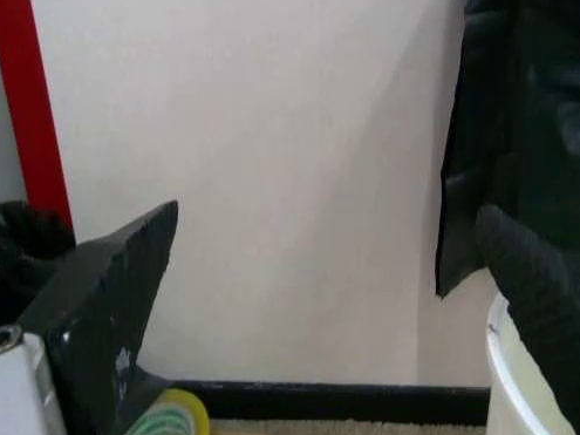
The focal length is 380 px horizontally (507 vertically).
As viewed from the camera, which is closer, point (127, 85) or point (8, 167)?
point (127, 85)

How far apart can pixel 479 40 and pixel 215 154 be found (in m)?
0.309

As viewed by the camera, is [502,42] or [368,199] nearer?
[502,42]

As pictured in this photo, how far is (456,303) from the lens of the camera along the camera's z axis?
0.526 meters

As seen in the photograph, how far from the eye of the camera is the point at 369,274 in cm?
51.9

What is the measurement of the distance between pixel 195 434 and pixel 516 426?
13.72 inches

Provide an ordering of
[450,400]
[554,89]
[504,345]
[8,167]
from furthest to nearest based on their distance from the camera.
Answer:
[8,167] > [450,400] > [554,89] > [504,345]

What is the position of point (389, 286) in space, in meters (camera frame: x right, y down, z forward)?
(0.139, 0.072, 0.523)

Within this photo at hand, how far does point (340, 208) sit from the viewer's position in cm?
49.1

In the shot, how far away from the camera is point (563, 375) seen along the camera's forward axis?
86 mm

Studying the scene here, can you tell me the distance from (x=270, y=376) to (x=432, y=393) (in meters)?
0.247

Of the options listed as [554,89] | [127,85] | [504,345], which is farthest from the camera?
[127,85]

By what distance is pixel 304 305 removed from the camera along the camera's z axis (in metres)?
0.537

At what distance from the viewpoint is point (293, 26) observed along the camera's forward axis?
0.429 meters

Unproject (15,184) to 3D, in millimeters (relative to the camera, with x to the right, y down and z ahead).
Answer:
(-513, -46, 713)

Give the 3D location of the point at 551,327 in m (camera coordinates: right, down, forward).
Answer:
(0.063, 0.020, 0.089)

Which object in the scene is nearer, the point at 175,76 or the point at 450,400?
the point at 175,76

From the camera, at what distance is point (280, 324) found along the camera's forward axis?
0.548 meters

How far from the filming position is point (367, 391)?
1.879 feet

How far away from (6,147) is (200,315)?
458mm

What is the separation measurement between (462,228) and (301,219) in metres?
0.194

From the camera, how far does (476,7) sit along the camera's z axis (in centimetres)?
35.3

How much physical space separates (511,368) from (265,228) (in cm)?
30.0
